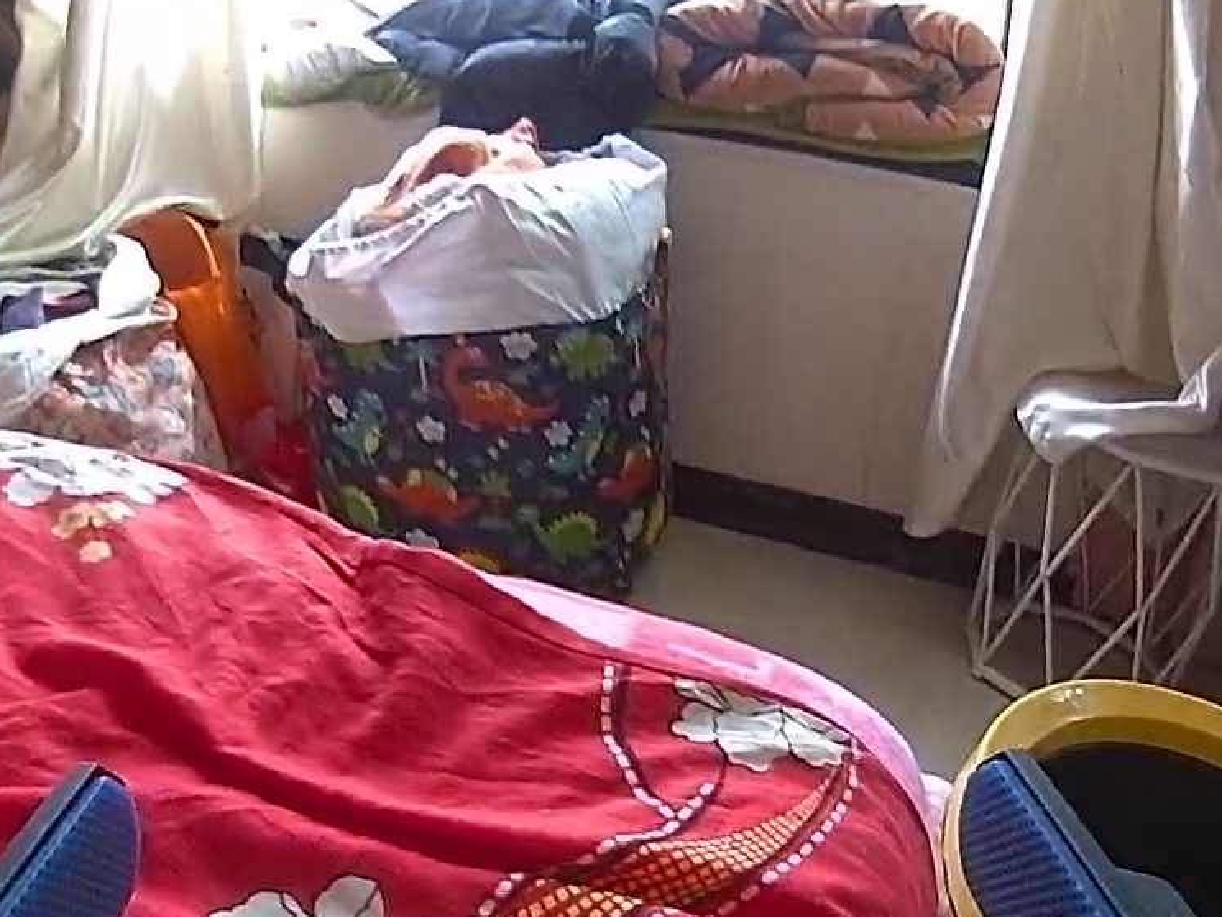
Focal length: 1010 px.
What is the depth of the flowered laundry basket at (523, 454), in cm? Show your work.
Physical size ≈ 49.7 cm
Opposite edges: (308, 419), (667, 417)
Size in pixels = √((667 − 308)² + (419 − 417)²) = 359 px
Depth = focal length × physical size / size in pixels = 1010 × 49.7 / 359 = 139.8 cm
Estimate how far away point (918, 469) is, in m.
1.505
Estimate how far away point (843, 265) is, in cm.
144.6
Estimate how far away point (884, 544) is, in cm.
157.8
